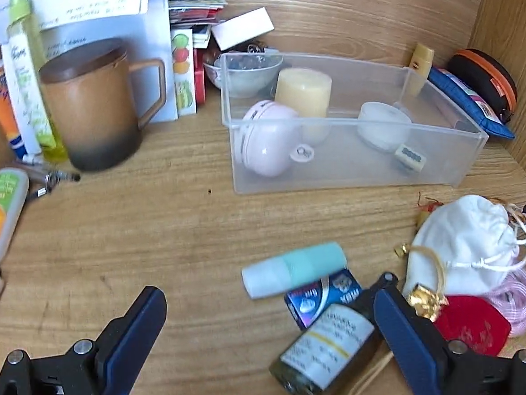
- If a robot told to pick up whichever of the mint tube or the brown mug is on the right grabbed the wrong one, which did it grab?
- the brown mug
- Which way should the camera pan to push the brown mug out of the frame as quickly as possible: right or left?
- right
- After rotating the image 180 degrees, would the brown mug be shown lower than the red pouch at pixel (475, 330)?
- yes
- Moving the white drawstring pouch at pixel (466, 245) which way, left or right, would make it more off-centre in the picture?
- right
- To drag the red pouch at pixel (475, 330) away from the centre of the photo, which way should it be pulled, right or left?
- right
